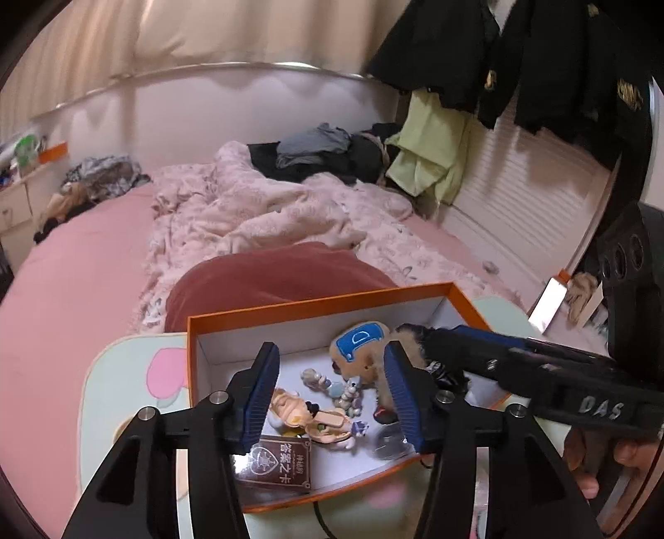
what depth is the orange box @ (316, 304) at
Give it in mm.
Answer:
About 189 mm
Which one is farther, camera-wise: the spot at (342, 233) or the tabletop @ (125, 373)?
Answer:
The spot at (342, 233)
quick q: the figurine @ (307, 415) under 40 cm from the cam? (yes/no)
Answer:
Yes
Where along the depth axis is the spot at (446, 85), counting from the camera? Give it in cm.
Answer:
About 60.8 cm
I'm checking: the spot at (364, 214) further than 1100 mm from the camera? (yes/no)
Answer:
No
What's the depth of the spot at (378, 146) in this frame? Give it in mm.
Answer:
About 1047 mm
